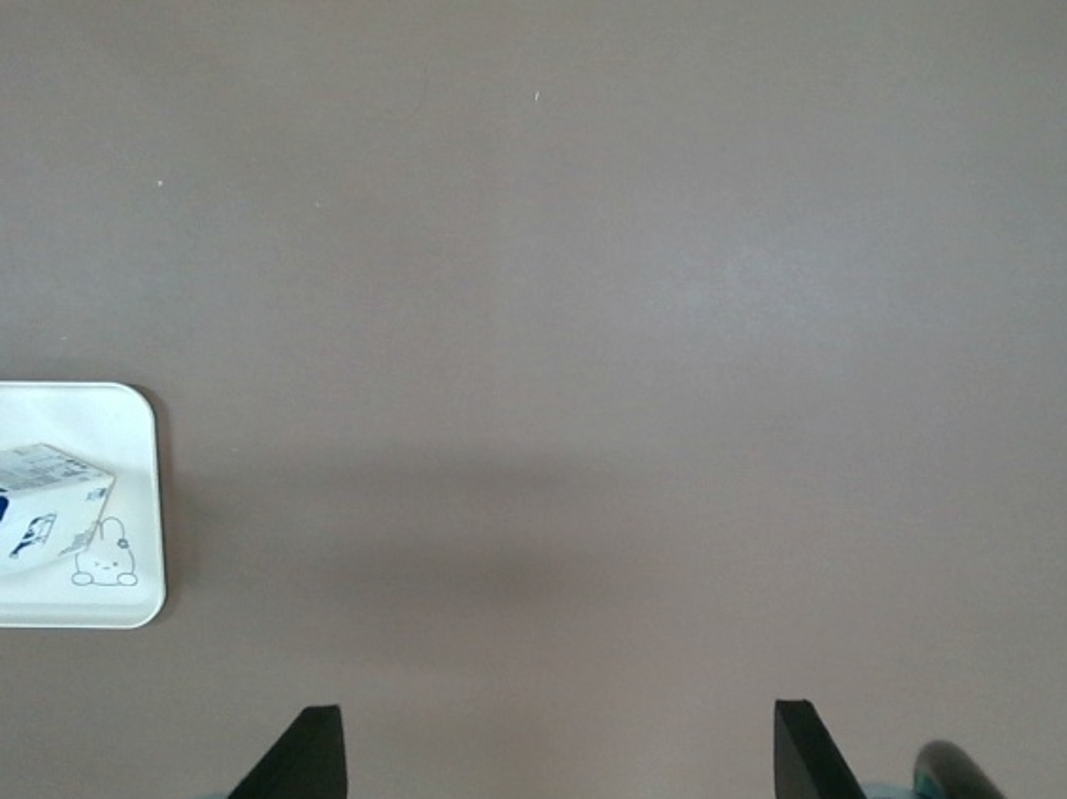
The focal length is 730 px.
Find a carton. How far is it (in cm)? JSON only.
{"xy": [51, 494], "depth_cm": 57.0}
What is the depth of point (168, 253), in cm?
61.9
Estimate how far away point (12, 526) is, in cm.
54.5
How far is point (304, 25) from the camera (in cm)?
59.4
